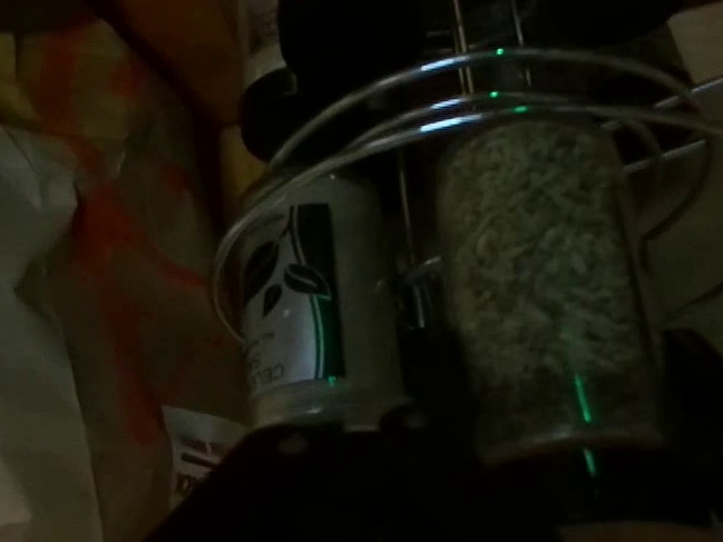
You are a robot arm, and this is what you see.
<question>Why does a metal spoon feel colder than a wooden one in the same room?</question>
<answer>Metal conducts heat away from your hand faster than wood does.</answer>
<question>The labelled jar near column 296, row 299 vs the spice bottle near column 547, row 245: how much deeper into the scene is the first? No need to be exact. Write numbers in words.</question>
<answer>Five centimetres.</answer>
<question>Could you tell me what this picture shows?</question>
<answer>It is a dim close-up of clear jars in a shiny wire rack, one with a leaf design on its label and another holding pale dried flakes, beside crumpled paper with red markings.</answer>
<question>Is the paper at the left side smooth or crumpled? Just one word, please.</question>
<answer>Crumpled</answer>
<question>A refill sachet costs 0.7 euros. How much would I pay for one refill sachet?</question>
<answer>0.7 euros</answer>
